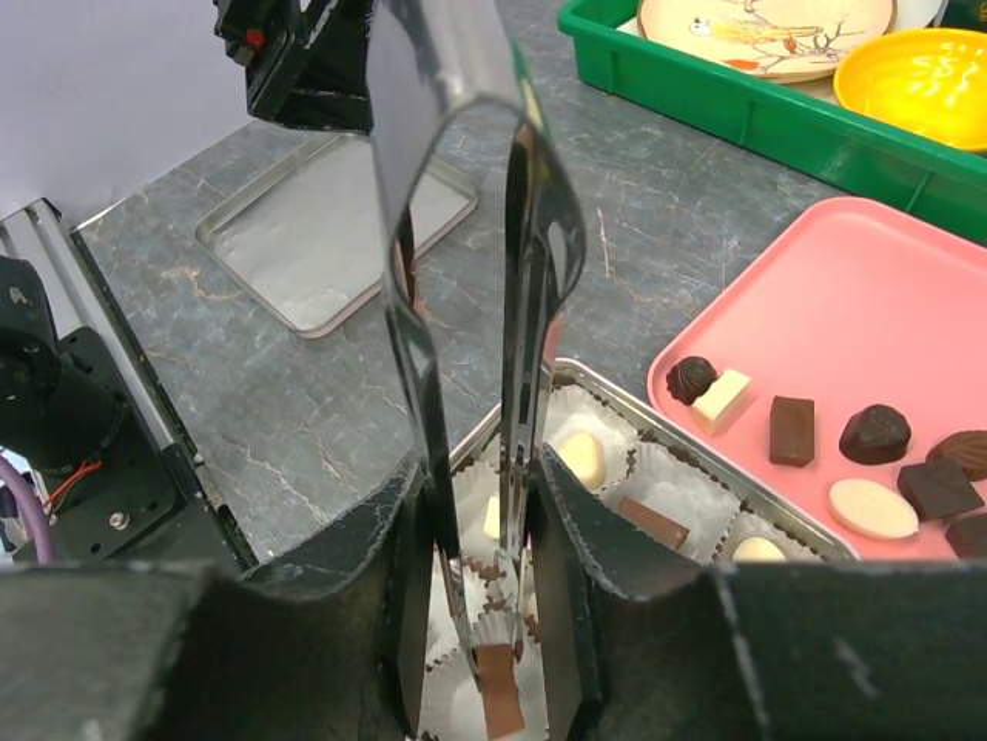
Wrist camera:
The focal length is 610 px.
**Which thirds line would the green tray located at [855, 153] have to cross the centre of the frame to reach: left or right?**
left

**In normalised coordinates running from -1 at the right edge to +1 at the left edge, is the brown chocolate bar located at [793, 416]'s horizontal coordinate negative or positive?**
negative

